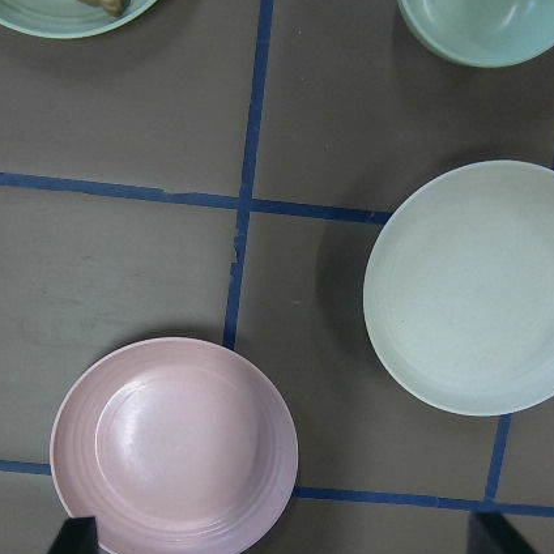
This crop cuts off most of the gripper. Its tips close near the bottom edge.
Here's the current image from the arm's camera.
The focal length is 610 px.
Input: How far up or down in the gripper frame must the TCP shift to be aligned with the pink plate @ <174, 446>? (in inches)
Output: down 3.9
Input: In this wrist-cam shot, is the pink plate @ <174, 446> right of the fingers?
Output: No
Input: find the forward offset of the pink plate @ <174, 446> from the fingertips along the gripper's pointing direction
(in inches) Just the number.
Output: 13.7
